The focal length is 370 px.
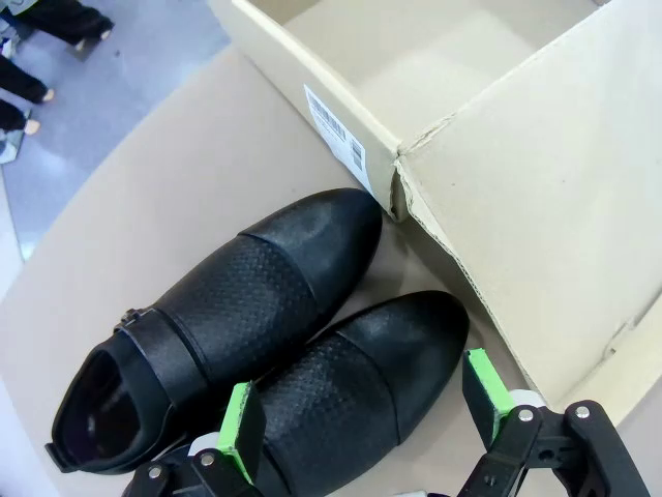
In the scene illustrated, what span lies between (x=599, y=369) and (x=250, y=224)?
0.281 m

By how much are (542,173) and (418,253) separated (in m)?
0.109

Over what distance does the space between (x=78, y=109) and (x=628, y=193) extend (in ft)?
6.656

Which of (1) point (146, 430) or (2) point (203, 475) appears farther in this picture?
(1) point (146, 430)

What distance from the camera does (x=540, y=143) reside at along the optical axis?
0.153 metres

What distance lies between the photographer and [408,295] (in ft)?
0.753

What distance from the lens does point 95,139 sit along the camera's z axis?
1.347m

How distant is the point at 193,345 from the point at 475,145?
0.169m

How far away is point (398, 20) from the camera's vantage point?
0.269 metres

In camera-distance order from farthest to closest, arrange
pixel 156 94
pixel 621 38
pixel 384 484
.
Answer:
pixel 156 94, pixel 384 484, pixel 621 38

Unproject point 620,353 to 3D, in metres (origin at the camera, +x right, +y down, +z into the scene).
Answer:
(0.207, 0.062, 0.216)

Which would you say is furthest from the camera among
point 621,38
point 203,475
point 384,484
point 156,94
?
point 156,94

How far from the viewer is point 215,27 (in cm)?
131.9

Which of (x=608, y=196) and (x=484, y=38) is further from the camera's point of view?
(x=484, y=38)

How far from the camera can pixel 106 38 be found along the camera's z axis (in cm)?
142.7

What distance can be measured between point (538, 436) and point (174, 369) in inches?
6.57

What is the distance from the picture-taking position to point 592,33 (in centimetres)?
13.6

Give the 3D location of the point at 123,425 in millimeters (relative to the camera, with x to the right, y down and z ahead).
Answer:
(-118, 86, 170)

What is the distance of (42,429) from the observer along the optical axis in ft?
0.927

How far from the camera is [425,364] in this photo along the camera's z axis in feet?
0.697

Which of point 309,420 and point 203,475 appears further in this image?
point 309,420

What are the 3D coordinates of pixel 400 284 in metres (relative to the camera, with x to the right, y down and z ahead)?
(0.042, 0.011, 0.251)

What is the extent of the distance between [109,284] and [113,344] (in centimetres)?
13.1
